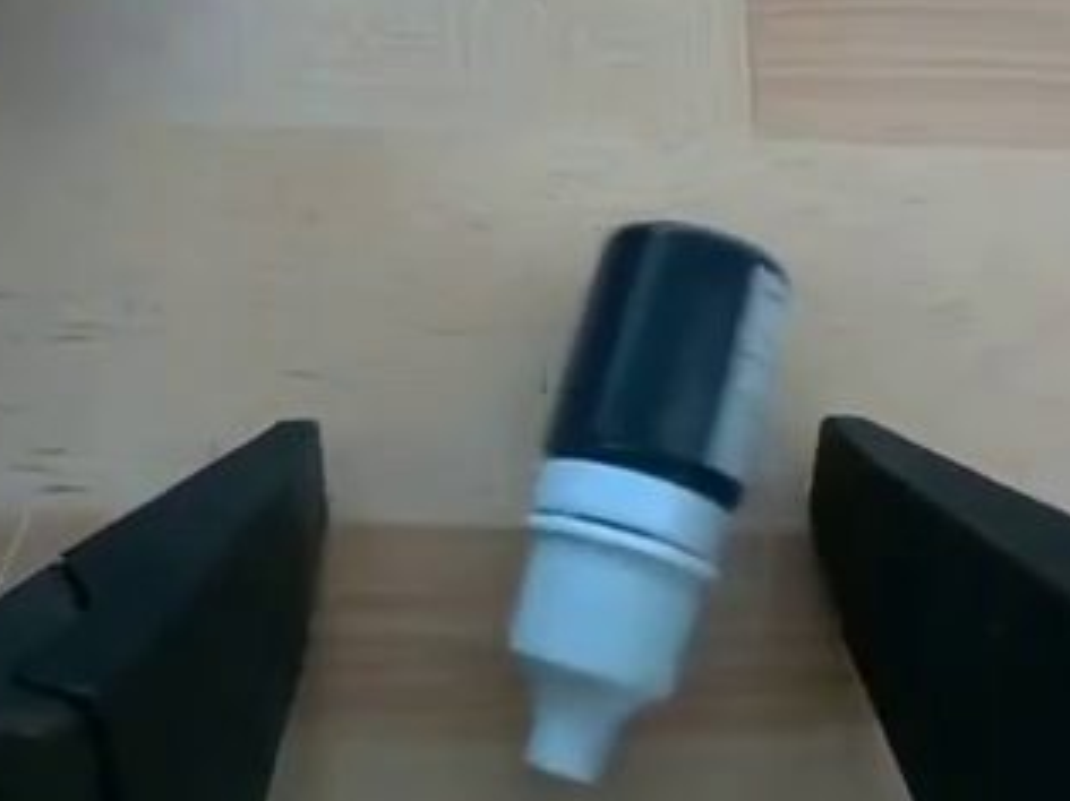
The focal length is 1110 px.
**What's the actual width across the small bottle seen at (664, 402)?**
About 0.6 inches, judging by the image.

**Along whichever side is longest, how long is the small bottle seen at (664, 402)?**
Looks like 1.9 inches.

